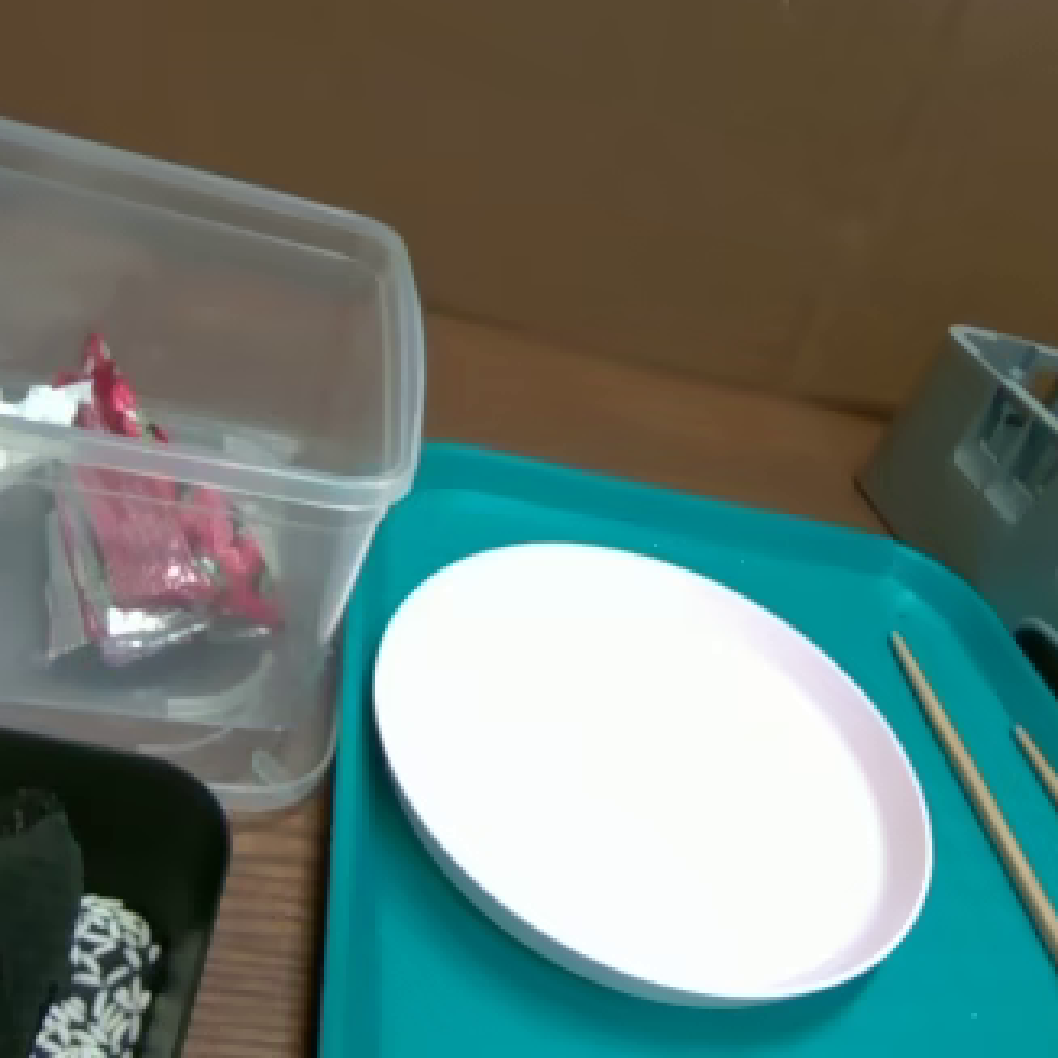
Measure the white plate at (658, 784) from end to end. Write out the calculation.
Real size ~ 18.0 cm
Edge pixels: (390, 630), (907, 926)
Size in pixels = sqrt((907 - 390)**2 + (926 - 630)**2) = 596 px
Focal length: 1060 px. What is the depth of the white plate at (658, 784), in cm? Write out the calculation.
Depth = focal length * real size / size in pixels = 1060 * 18.0 / 596 = 32.0 cm
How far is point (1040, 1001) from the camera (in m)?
0.323
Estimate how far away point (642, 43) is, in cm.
55.4
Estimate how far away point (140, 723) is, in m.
0.296
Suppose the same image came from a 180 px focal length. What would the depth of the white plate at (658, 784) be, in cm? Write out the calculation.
Depth = focal length * real size / size in pixels = 180 * 18.0 / 596 = 5.4 cm
